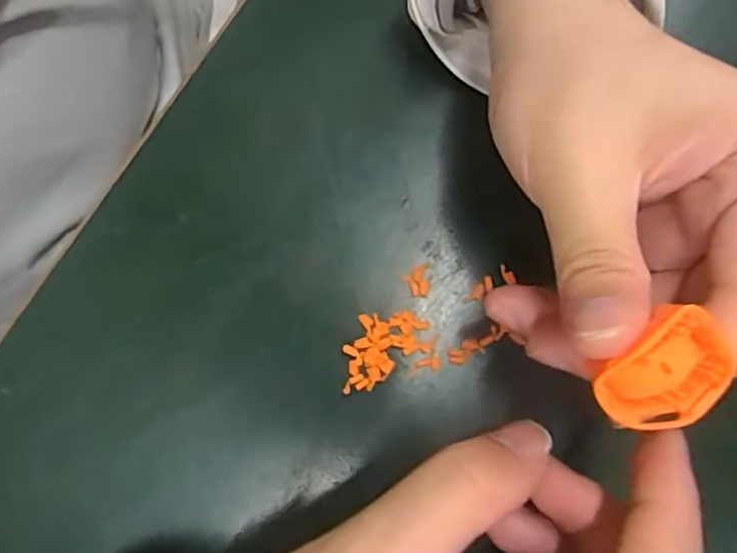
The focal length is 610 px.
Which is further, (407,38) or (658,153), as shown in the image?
(407,38)

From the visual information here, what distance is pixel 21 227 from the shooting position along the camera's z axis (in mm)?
306

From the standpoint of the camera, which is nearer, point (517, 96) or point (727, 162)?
point (727, 162)

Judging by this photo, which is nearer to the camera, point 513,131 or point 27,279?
point 513,131

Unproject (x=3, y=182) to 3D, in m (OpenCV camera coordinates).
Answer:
(-0.175, -0.045, 0.292)

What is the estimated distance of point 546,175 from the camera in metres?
0.164

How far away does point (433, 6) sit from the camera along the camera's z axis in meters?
0.218

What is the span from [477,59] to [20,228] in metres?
0.235

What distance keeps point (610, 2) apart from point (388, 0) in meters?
0.115

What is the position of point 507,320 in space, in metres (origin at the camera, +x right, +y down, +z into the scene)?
(0.042, 0.013, 0.185)

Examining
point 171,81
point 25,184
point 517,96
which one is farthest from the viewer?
point 171,81

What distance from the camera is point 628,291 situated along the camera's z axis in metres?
0.141

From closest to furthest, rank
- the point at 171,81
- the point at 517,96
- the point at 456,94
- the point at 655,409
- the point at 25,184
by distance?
the point at 655,409, the point at 517,96, the point at 456,94, the point at 25,184, the point at 171,81

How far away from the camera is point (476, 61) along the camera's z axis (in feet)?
0.811

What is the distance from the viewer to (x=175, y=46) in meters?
0.382

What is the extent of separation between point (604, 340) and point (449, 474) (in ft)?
0.158

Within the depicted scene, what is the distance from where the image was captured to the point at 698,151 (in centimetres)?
15.2

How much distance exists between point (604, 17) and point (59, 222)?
10.77 inches

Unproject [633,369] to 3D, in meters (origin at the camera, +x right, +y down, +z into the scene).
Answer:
(0.059, 0.021, 0.136)

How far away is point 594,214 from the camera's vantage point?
0.506 ft

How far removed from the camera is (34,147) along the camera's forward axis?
0.294m

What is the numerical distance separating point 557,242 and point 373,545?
0.089m

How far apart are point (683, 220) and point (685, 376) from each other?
0.048 m
